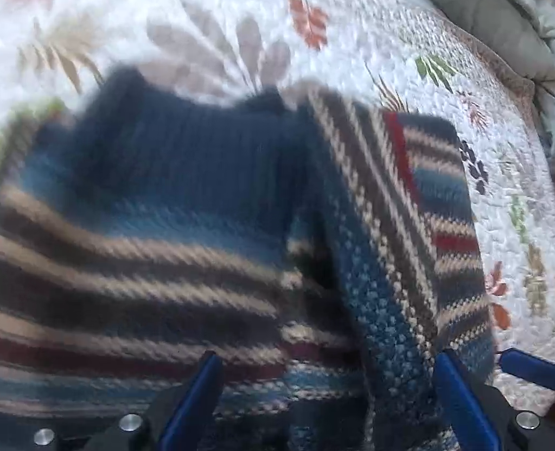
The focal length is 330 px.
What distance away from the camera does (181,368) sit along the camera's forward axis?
12.9 cm

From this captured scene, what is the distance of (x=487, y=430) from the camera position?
0.195 feet

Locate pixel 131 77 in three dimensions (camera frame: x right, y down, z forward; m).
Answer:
(-0.086, -0.086, 0.165)

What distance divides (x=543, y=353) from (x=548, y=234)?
251mm

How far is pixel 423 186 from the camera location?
6.52 inches

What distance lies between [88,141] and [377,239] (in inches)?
5.33

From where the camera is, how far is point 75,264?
0.118m

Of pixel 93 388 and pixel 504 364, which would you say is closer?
pixel 93 388

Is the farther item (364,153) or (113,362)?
(364,153)

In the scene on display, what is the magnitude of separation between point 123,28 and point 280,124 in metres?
0.149

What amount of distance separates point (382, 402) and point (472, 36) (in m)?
0.752

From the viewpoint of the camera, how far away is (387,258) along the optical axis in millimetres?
126

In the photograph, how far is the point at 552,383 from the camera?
0.140 metres

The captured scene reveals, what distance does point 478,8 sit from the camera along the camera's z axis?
52.7 centimetres

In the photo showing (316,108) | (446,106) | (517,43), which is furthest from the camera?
(517,43)

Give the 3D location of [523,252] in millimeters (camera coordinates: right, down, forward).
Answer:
(364, 31, 396)

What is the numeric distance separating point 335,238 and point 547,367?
6.54 inches

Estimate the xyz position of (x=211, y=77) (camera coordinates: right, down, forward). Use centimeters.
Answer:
(-5.1, -10.7, 22.3)

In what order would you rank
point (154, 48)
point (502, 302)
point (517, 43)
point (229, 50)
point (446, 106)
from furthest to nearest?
point (517, 43) > point (446, 106) > point (502, 302) > point (229, 50) > point (154, 48)

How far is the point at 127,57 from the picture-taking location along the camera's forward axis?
7.69 inches

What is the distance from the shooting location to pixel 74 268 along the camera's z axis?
11.7 cm

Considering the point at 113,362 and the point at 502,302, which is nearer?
the point at 113,362
